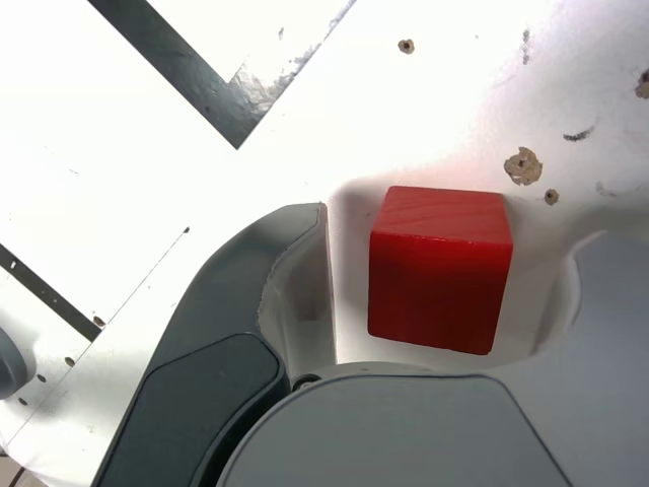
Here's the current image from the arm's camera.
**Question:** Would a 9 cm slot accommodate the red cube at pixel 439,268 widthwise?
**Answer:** yes

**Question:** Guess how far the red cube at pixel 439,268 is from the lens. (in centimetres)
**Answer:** approx. 11.5 cm

